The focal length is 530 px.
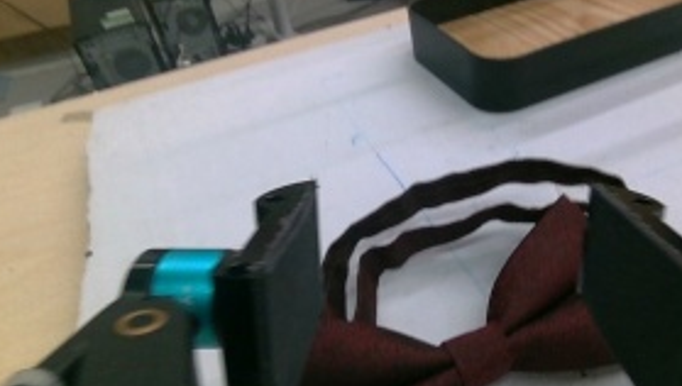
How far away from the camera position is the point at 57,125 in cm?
36.2

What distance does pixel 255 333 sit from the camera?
7.4 cm

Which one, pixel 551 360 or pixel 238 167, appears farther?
pixel 238 167

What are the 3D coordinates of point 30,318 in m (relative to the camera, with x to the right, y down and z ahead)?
(-0.126, 0.052, 0.232)

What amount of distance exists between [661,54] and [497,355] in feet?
0.743

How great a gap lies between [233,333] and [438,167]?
175 mm

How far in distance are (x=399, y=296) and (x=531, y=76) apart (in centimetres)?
13.4

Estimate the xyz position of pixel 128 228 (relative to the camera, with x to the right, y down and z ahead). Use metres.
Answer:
(-0.090, 0.015, 0.239)

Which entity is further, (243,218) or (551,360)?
(243,218)

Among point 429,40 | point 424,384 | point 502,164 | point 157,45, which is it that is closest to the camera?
point 424,384

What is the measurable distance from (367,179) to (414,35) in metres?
0.111

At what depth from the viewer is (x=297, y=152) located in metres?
0.263

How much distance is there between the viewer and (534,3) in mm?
334

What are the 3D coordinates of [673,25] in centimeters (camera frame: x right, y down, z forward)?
(17.9, -9.0, 26.7)

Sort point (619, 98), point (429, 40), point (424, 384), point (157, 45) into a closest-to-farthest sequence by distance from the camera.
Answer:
point (424, 384)
point (619, 98)
point (429, 40)
point (157, 45)

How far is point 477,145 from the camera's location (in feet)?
0.802

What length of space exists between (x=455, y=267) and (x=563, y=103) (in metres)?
0.122

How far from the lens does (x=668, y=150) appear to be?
21.8 cm

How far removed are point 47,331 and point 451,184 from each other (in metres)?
0.171

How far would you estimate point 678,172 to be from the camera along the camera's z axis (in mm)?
207

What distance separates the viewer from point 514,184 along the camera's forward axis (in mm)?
216

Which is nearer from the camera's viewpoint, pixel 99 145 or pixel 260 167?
pixel 260 167

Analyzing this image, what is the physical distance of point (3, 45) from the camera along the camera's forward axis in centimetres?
213.2
